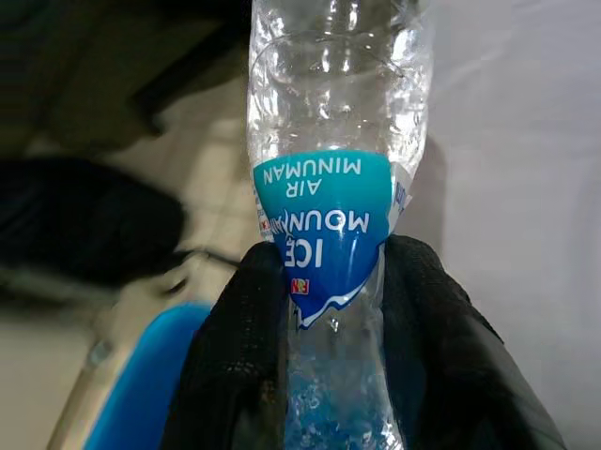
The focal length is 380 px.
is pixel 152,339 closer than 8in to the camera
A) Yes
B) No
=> B) No
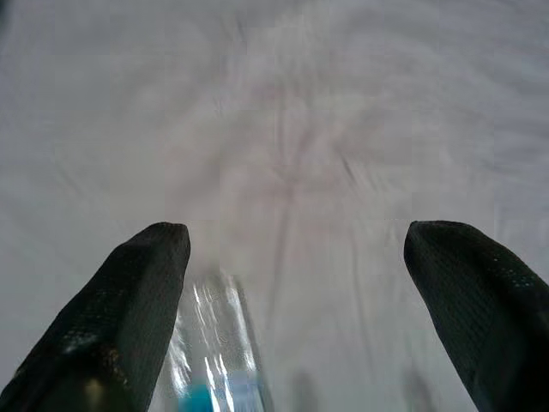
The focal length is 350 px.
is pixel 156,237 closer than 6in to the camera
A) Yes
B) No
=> A) Yes
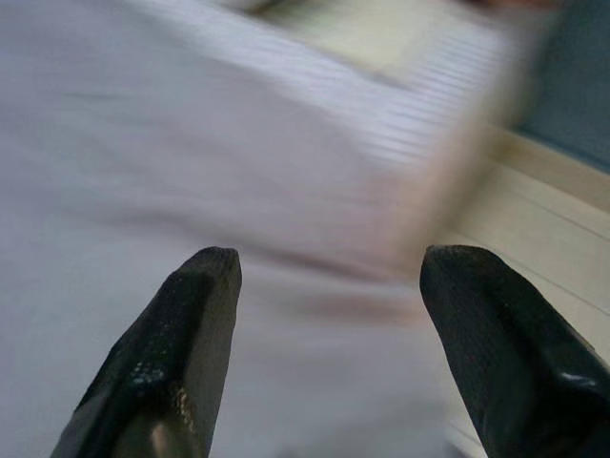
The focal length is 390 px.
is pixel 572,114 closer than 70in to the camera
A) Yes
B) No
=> A) Yes
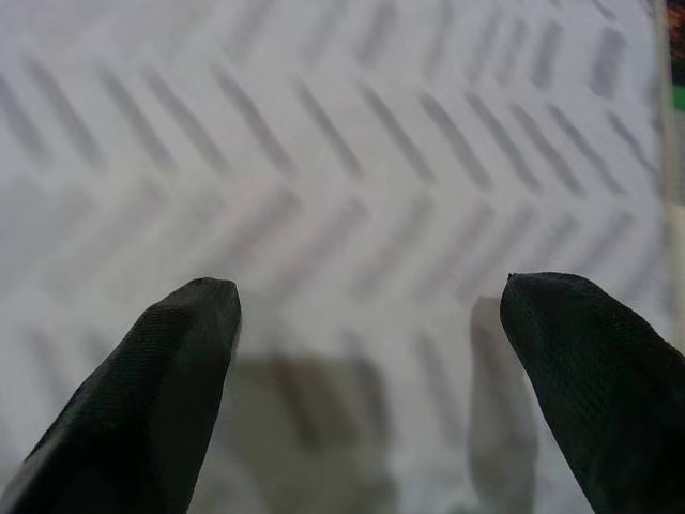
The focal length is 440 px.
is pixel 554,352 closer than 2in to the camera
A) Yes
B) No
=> B) No
